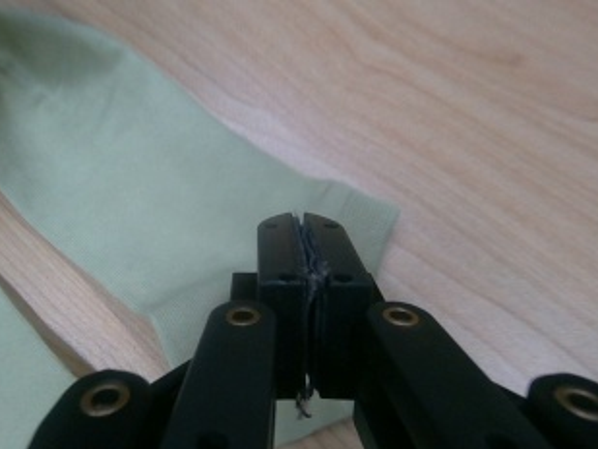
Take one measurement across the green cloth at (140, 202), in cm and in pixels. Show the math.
True size ~ 8.0 cm
Endpoints: (95, 277), (198, 106)
Size in the image = sqrt((198 - 95)**2 + (277 - 106)**2) = 200 px
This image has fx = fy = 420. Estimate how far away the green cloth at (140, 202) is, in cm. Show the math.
Depth = focal length * true size / size in the image = 420 * 8.0 / 200 = 16.8 cm
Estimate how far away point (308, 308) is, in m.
0.080
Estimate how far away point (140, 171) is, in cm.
16.3
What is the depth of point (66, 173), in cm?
16.4
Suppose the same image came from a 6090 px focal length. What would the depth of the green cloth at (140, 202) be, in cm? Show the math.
Depth = focal length * true size / size in the image = 6090 * 8.0 / 200 = 243.6 cm
